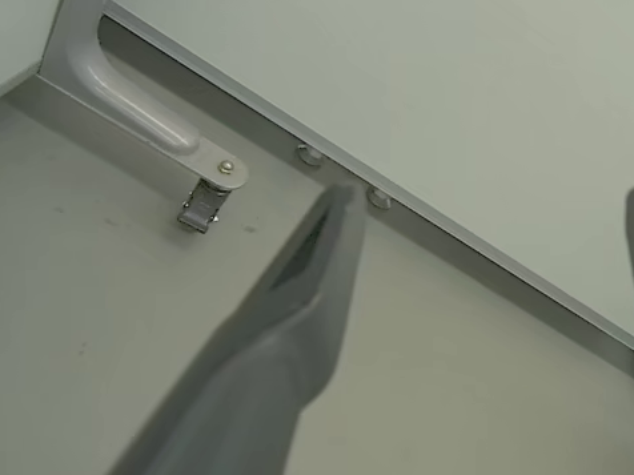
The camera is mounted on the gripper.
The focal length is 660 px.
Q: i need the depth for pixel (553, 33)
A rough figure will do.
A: approx. 57cm
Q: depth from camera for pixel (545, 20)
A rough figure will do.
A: approx. 57cm
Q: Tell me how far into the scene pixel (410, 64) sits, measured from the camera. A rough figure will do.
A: approx. 64cm
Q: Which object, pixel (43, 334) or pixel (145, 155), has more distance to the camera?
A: pixel (145, 155)
